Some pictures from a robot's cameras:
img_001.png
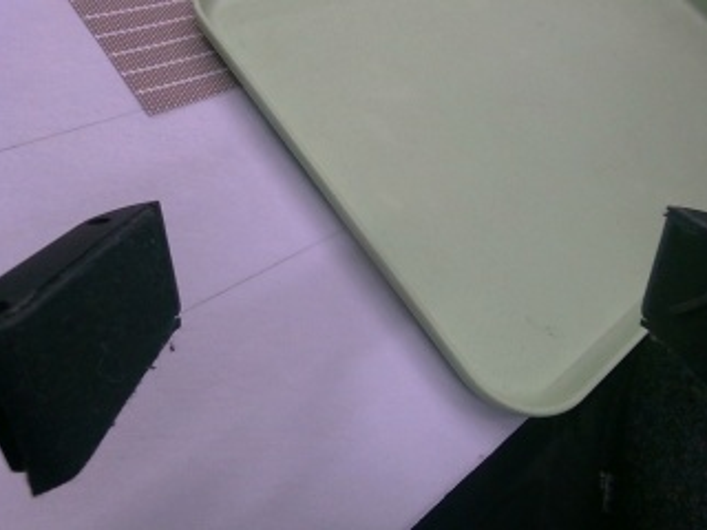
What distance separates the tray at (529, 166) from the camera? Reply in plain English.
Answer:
The depth is 24.6 cm.
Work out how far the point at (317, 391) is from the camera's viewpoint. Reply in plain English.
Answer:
Looks like 17.4 cm.
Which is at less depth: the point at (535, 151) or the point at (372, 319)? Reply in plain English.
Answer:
the point at (372, 319)
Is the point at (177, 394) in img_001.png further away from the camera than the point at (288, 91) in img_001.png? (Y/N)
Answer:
N
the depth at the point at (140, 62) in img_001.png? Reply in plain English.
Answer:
The point at (140, 62) in img_001.png sits about 22.4 cm away.
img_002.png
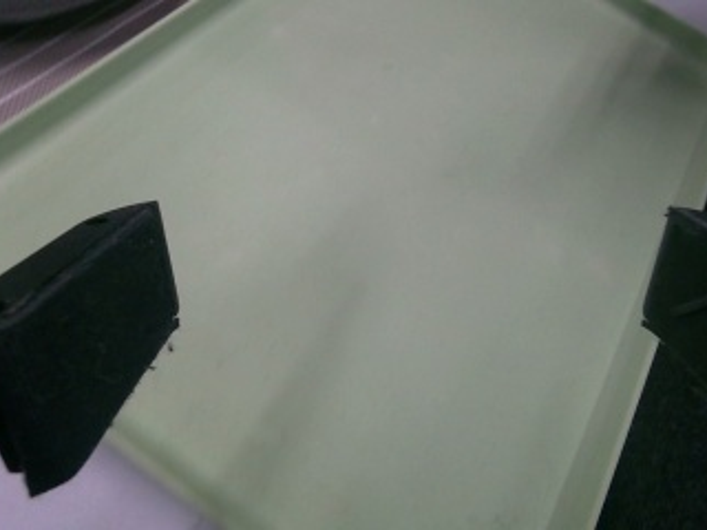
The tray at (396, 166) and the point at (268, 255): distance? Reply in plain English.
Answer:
About 7.5 cm, straight-line.
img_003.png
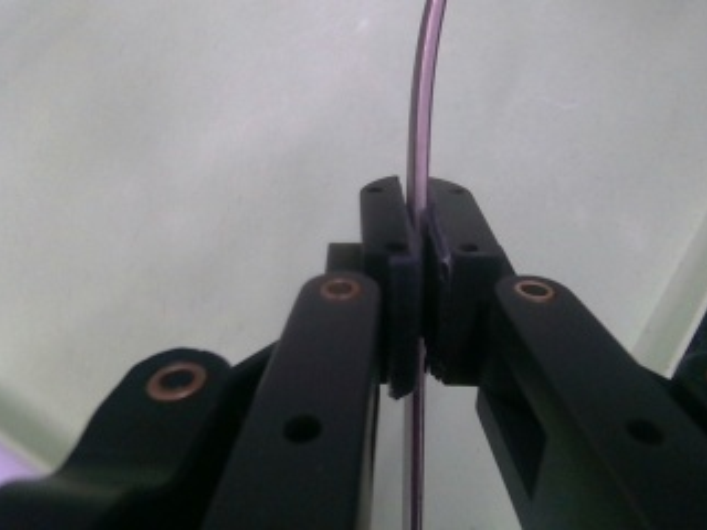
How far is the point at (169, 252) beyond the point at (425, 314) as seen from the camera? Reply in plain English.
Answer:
It's 6.6 cm farther away.
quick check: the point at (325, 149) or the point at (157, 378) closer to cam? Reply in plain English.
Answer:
Pretty sure it's the point at (157, 378).
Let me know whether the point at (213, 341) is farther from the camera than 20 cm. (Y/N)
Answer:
N
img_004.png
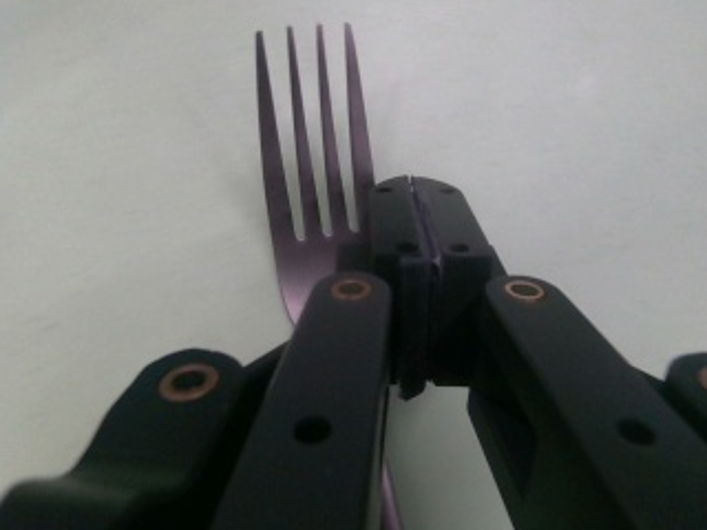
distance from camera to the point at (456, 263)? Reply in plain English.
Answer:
8.1 cm.
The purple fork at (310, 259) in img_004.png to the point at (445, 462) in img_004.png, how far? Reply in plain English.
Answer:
~5.3 cm
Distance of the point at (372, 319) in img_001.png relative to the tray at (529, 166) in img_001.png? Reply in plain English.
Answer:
The distance is about 12.4 cm.
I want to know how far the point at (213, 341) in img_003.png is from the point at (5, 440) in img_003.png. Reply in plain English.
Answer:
It comes to 6.5 cm.
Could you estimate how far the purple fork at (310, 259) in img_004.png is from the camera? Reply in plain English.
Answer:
Close to 9.9 cm.
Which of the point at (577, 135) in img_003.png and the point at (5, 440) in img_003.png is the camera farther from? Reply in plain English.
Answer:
the point at (577, 135) in img_003.png
